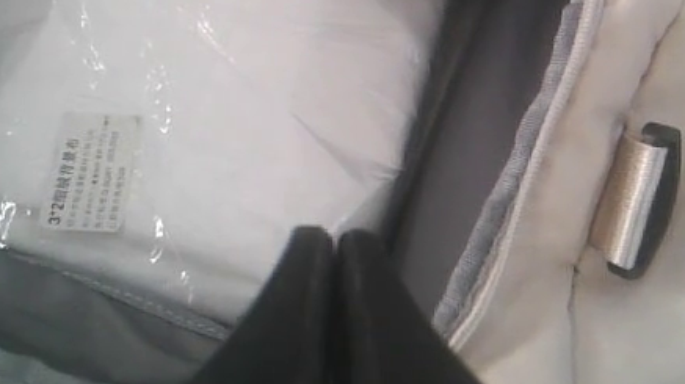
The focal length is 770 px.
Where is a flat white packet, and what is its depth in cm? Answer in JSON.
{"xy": [182, 69], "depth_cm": 32.4}
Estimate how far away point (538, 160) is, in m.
0.231
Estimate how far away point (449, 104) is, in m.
0.322
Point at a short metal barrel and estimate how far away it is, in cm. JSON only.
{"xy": [635, 198], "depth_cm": 23.2}
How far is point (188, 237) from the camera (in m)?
0.292
